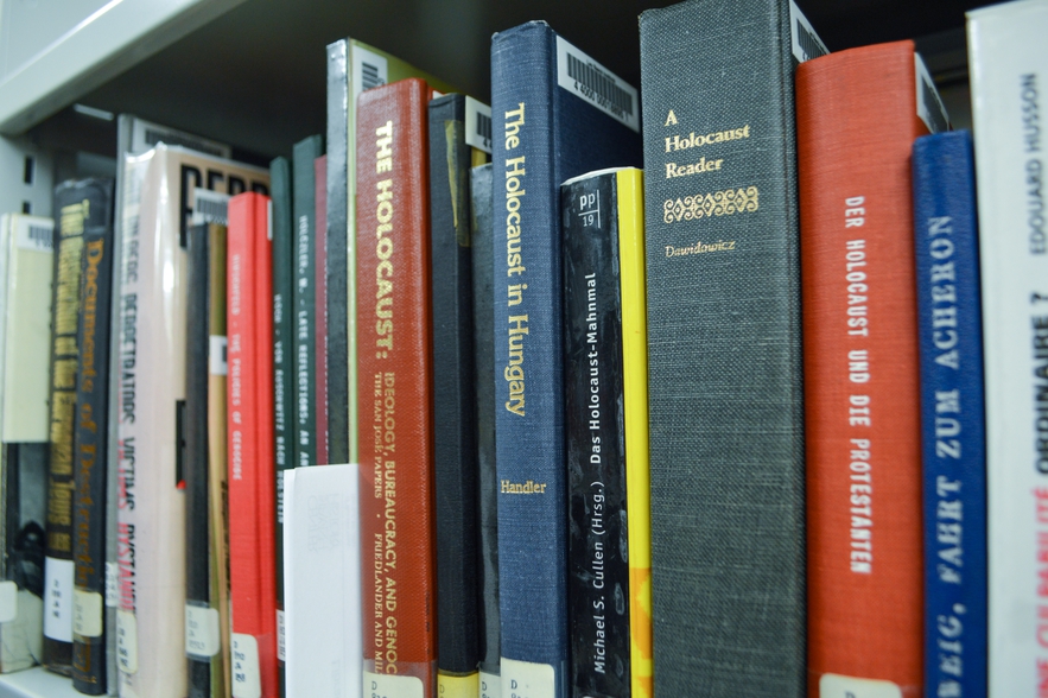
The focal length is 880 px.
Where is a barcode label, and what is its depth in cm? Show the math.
Pixel: (596, 84)
Edge pixels: (557, 52), (640, 120)
Size in the image = sqrt((640 - 557)^2 + (120 - 52)^2) = 107 px
Physical size: about 3.8 cm
Distance = focal length * physical size / size in the image = 880 * 3.8 / 107 = 31.3 cm
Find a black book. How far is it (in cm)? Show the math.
Pixel: (280, 363)
Edge pixels: (280, 160), (280, 684)
Size in the image = 684 - 160 = 524 px
Physical size: about 20.8 cm
Distance = focal length * physical size / size in the image = 880 * 20.8 / 524 = 34.9 cm
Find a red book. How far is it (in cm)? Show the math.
Pixel: (321, 303)
Edge pixels: (321, 156), (323, 464)
Size in the image = sqrt((323 - 321)^2 + (464 - 156)^2) = 308 px
Physical size: about 11.9 cm
Distance = focal length * physical size / size in the image = 880 * 11.9 / 308 = 34.0 cm
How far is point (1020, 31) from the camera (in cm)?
22.6
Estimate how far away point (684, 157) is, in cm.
25.9
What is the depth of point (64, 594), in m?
0.39
